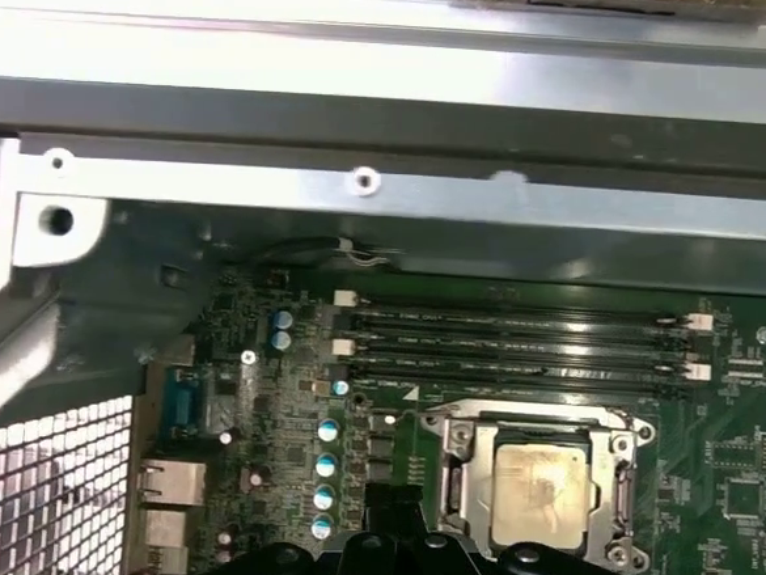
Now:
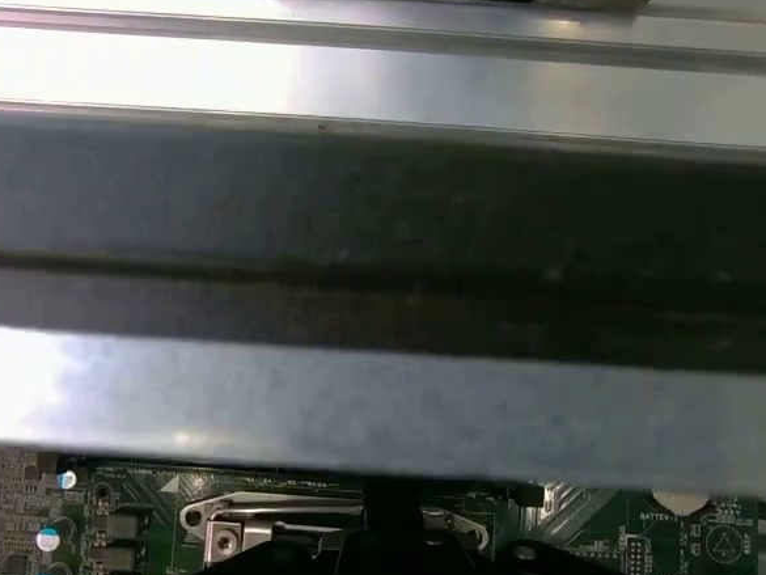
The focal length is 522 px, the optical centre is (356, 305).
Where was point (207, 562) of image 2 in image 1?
[445, 450]
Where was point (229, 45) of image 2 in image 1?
[428, 50]
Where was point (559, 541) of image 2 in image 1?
[708, 436]
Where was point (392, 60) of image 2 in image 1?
[559, 63]
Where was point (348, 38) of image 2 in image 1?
[524, 45]
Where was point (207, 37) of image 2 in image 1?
[409, 43]
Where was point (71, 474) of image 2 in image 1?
[343, 383]
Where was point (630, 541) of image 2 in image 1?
[763, 437]
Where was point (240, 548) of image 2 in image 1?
[473, 439]
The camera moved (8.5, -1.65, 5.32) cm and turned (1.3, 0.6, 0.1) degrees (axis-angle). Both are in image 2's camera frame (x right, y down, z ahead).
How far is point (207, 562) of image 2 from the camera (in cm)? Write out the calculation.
In image 1: (445, 450)
Lens distortion: small
With the camera's turn undone = (445, 450) rotated by (-1.3, -0.6, -0.1) degrees = (440, 462)
Disparity in x = 440 - 207 = 233 px
Pixels from centre = 440 - 356 = 84 px
Depth = (focal length * move right - pixels from centre * move ahead) / disparity = (522 * 8.5 - 84 * 5.32) / 233 = (4437 - 446.88) / 233 = 3990.12 / 233 = 17.1 cm
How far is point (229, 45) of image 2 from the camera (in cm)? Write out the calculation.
In image 1: (428, 50)
Lens distortion: small
With the camera's turn undone = (428, 50) rotated by (-1.3, -0.6, -0.1) degrees = (421, 65)
Disparity in x = 421 - 229 = 192 px
Pixels from centre = 421 - 356 = 65 px
Depth = (focal length * move right - pixels from centre * move ahead) / disparity = (522 * 8.5 - 65 * 5.32) / 192 = (4437 - 345.8) / 192 = 4091.2 / 192 = 21.3 cm
